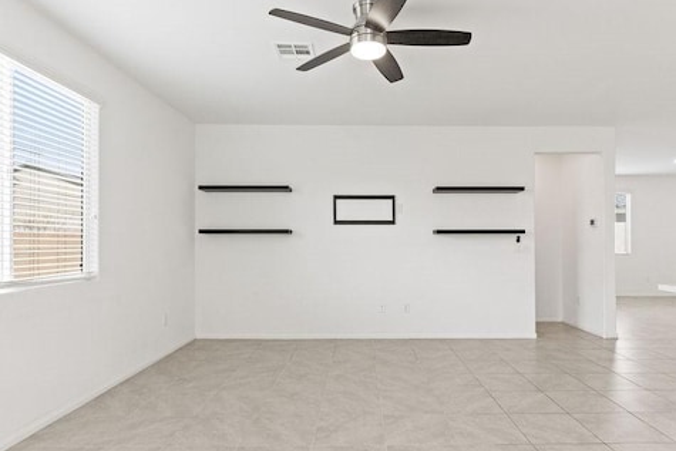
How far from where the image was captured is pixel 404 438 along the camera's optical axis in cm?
272

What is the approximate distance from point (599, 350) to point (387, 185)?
10.2 ft

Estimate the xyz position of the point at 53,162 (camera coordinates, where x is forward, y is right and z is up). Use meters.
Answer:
(3.24, -1.95, 0.43)

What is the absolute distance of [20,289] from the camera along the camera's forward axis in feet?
9.44

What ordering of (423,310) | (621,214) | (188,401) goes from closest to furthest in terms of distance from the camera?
(188,401), (423,310), (621,214)

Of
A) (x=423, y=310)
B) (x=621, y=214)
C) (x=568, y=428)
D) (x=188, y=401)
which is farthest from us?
(x=621, y=214)

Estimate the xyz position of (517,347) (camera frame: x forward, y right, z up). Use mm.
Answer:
(5057, 2073, -1413)

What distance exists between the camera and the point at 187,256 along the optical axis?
5530mm

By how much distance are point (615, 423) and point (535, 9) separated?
276 centimetres

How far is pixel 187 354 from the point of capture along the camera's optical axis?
494 centimetres

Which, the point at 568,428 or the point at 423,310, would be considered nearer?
the point at 568,428

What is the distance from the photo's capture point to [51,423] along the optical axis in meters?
3.07

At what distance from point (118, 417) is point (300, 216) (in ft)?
10.3

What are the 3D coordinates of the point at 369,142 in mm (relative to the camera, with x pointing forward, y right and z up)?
(5753, 409, 1049)

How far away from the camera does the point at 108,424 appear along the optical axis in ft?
10.0

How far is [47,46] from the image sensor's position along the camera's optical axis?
10.3ft

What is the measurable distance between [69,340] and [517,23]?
381 centimetres

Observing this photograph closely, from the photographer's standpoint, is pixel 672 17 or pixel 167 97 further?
pixel 167 97

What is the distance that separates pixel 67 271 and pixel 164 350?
178 cm

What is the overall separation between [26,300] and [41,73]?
1458mm

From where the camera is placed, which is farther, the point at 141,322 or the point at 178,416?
the point at 141,322

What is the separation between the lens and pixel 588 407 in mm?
3186

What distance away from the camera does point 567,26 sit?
3.00m
